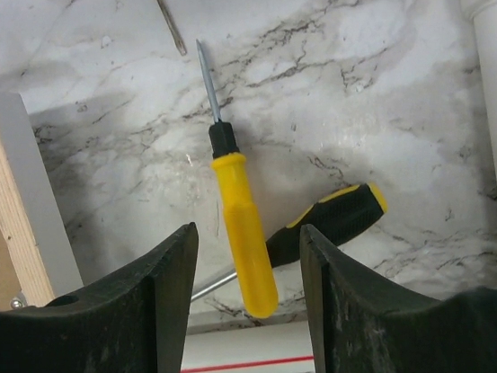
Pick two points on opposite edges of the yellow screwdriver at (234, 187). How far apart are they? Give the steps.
Real size: about 14.7 cm
Endpoints: (202, 46), (265, 317)
Size in the image = sqrt((265 - 202)^2 + (317 - 46)^2) = 278 px
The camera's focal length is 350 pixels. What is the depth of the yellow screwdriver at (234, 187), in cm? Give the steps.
Depth = focal length * real size / size in the image = 350 * 14.7 / 278 = 18.5 cm
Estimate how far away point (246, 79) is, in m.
0.193
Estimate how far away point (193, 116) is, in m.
0.199
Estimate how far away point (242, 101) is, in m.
0.195
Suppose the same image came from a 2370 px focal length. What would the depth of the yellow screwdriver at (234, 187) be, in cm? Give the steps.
Depth = focal length * real size / size in the image = 2370 * 14.7 / 278 = 125.3 cm
